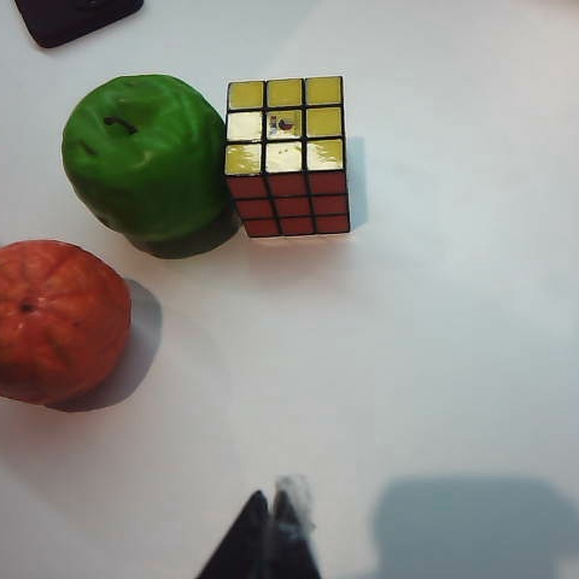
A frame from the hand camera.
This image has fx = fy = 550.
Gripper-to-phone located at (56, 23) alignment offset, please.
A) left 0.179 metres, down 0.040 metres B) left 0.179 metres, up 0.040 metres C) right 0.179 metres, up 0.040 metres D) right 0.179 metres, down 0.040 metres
B)

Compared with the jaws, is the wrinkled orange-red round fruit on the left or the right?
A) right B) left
B)

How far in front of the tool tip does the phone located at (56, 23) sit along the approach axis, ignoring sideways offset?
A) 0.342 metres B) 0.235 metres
A)

